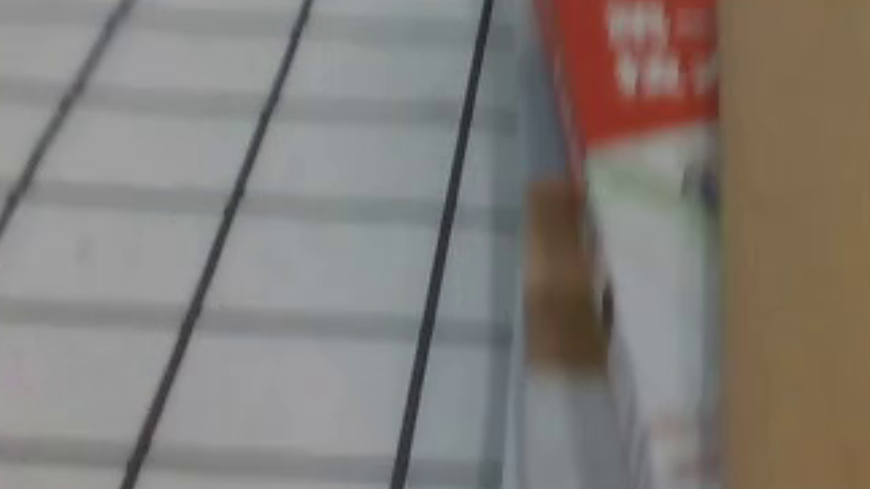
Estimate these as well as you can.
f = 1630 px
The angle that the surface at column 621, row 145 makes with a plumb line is 89°.
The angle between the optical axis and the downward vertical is 52°.
